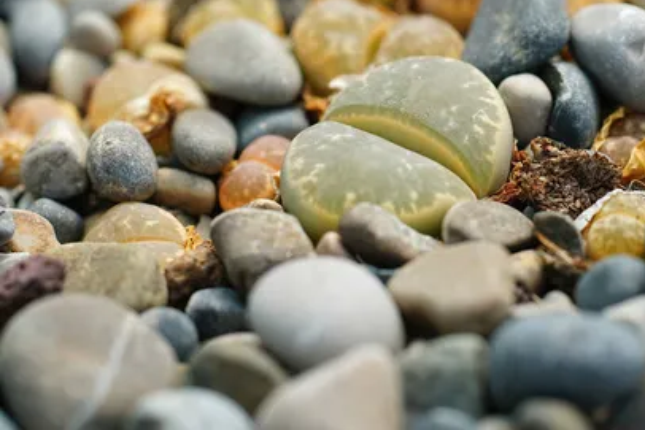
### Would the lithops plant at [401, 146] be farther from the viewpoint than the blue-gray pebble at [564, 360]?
Yes.

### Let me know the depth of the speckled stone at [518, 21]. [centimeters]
~23.1 cm.

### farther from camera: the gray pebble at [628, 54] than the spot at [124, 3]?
No.

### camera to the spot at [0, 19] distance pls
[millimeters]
~279 mm.

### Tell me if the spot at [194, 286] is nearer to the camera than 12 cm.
No.

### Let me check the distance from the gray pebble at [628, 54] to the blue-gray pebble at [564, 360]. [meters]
~0.060 m.

